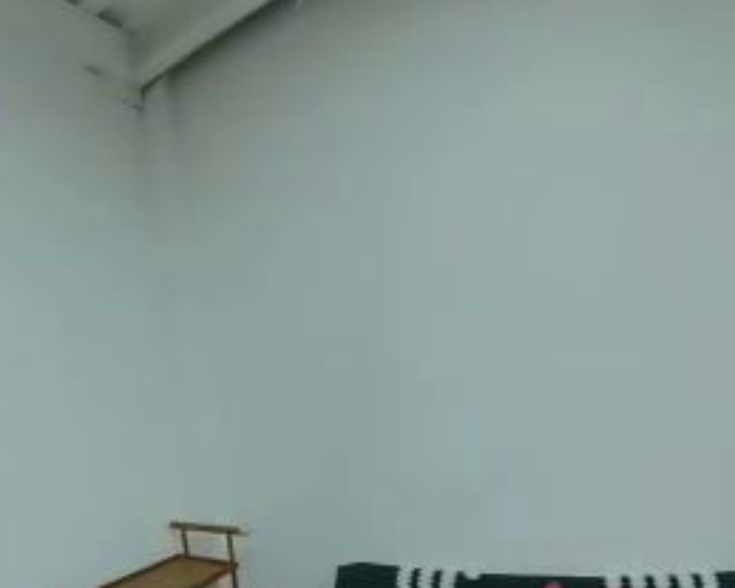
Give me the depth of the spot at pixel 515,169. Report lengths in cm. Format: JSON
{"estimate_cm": 130.8}
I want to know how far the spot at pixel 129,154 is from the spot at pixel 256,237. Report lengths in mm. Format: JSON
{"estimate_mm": 737}
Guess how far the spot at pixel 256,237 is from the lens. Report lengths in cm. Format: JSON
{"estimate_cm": 156.7}
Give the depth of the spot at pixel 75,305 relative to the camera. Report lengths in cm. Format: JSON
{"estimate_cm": 124.7}
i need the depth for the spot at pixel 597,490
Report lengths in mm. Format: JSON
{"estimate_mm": 1079}
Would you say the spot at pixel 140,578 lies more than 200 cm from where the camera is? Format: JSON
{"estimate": false}
